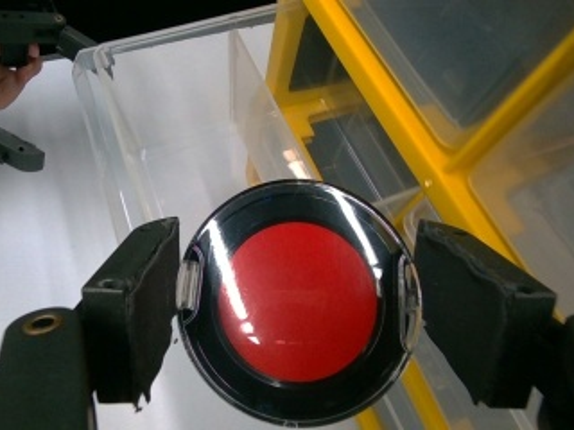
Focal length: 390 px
<question>Do you think the red disc at column 298, row 289 is too wide for the gripper fingers if they open to 80 millimeters? Return JSON.</question>
<answer>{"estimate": false}</answer>
<question>Relative to the red disc at column 298, row 289, where is the round black-rimmed disc at column 291, row 323 along the camera's left/right, up/down and forward/back axes? In mm, please. Count right and down and forward as positive. Return JSON.</question>
<answer>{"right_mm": -2, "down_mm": 7, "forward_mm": -2}</answer>
